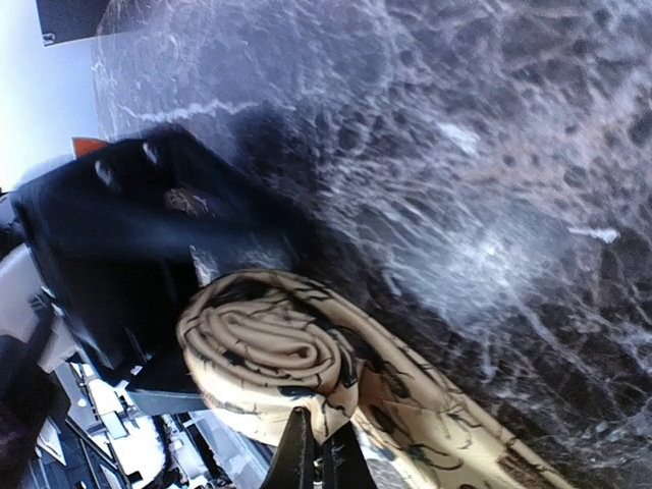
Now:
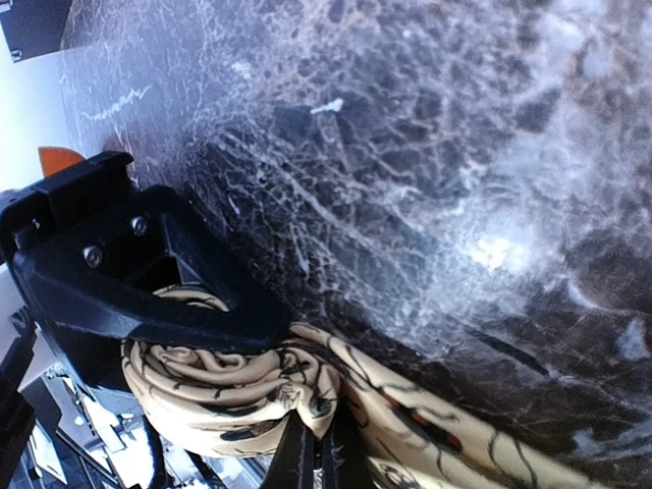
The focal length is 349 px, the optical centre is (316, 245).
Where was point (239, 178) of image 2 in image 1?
[415, 261]
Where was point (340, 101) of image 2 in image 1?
[615, 233]
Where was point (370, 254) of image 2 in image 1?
[585, 379]
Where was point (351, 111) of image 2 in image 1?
[625, 248]
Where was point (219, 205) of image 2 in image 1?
[363, 276]
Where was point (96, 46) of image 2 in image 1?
[155, 37]
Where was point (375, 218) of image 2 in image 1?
[607, 352]
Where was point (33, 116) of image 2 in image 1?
[61, 103]
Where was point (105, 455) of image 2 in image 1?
[107, 441]
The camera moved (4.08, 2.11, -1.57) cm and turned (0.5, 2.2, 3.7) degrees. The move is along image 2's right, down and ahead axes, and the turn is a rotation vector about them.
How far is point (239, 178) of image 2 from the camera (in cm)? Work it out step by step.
Match in image 1: (415, 261)
Lens distortion: small
Without the rotation = (415, 261) rotated by (-0.5, -2.2, -3.7) degrees = (402, 258)
Shift in x = 402 - 239 = 163 px
Pixels from centre = 402 - 316 = 86 px
Depth = (focal length · move right - pixels from centre · move ahead) / shift = (349 · 4.08 - 86 · (-1.57)) / 163 = (1423.92 - (-135.02)) / 163 = 1558.94 / 163 = 9.6 cm
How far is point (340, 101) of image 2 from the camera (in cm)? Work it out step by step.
Match in image 1: (615, 233)
Lens distortion: too large to triangulate
Depth by eye ≈ 5.8 cm
